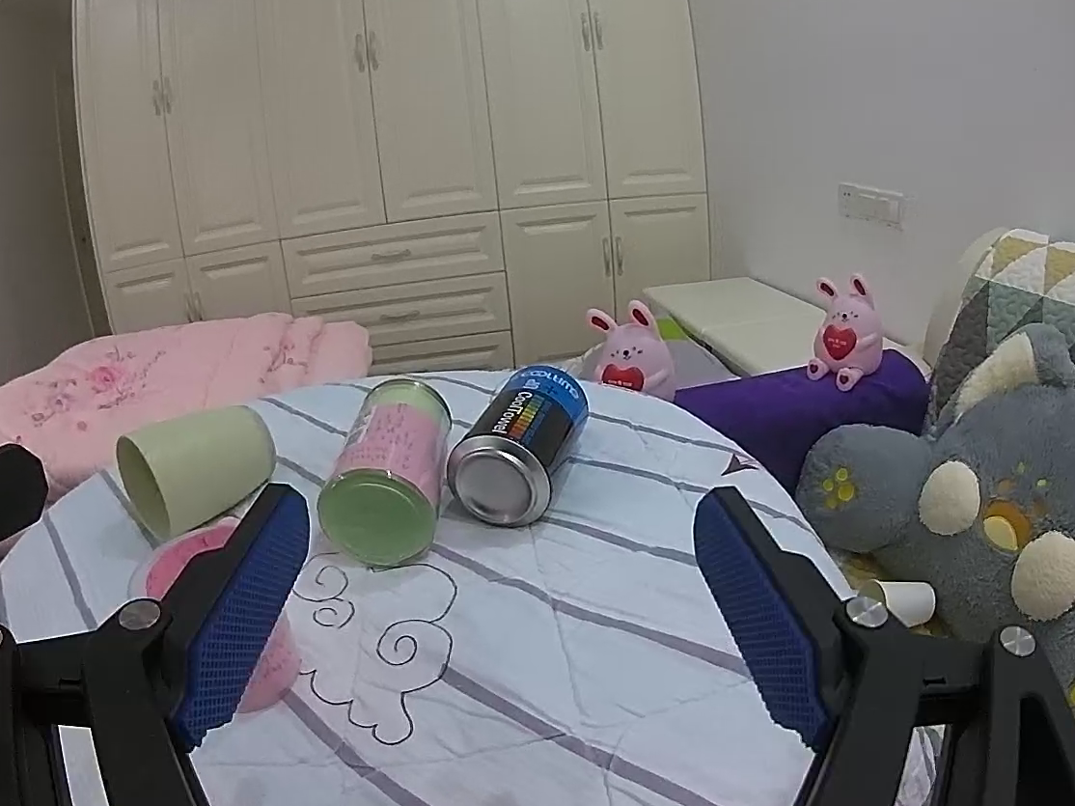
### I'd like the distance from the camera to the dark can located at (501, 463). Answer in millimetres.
329

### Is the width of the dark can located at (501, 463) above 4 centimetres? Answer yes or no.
yes

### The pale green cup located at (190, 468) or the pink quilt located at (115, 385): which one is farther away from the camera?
pink quilt

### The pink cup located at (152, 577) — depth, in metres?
0.215

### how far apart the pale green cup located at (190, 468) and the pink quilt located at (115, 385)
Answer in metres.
1.005

